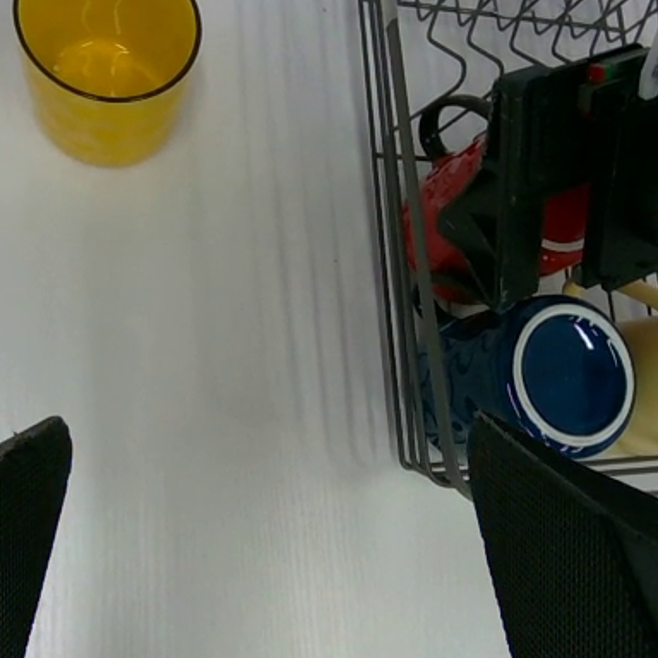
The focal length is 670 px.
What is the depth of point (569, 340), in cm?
33.0
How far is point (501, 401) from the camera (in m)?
0.319
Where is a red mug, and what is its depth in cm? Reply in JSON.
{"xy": [453, 172], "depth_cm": 34.6}
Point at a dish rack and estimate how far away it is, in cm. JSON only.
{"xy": [460, 7], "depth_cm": 46.7}
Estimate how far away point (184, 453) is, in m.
0.379
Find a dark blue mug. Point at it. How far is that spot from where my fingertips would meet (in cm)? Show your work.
Where the fingertips would meet: pixel (262, 430), depth ≈ 14.9 cm
Dark blue mug: pixel (544, 364), depth ≈ 32.4 cm
Ahead = object depth − fingertip depth = 32.4 − 14.9 = 17.5 cm
Right of the fingertips ≈ 13.4 cm
Down from the fingertips ≈ -1.0 cm
Total distance = √(ahead² + right² + down²) = √(17.5² + 13.4² + (-1.0)²) = 22.1 cm
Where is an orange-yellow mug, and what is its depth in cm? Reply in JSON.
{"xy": [107, 16], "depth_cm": 37.2}
